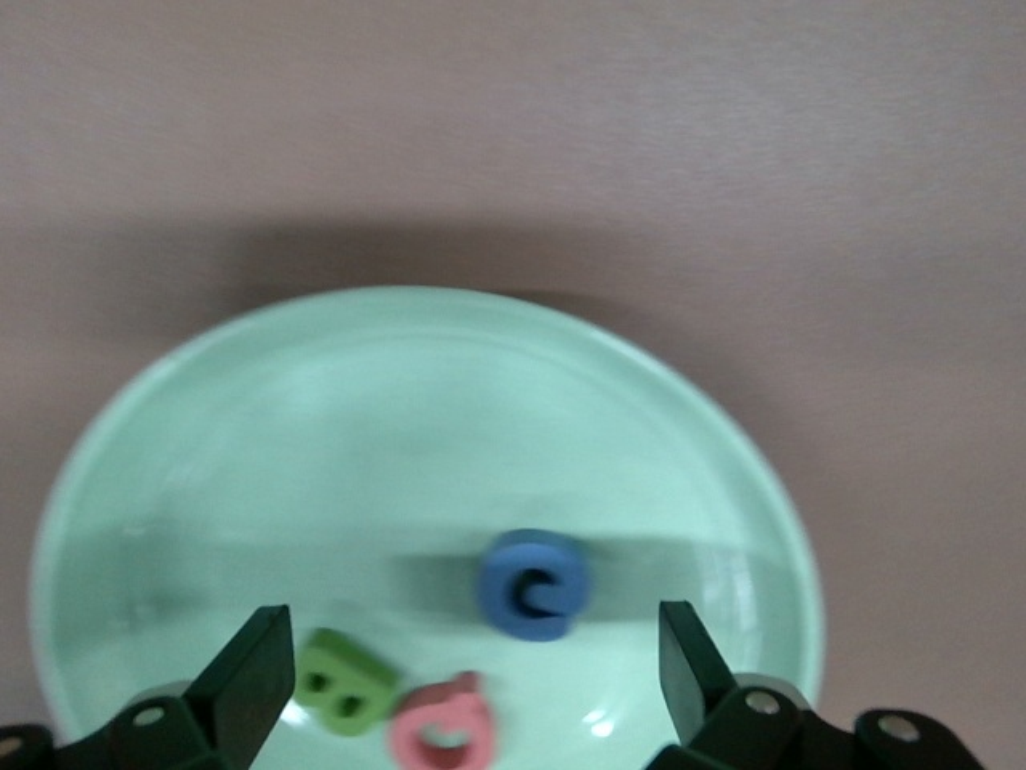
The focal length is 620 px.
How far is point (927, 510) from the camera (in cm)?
16.9
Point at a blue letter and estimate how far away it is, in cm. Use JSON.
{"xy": [533, 583], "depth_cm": 16.9}
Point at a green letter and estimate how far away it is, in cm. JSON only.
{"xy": [343, 680], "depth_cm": 17.8}
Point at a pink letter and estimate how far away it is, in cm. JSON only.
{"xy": [444, 722], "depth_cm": 18.3}
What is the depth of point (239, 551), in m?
0.17
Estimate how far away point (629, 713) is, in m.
0.18
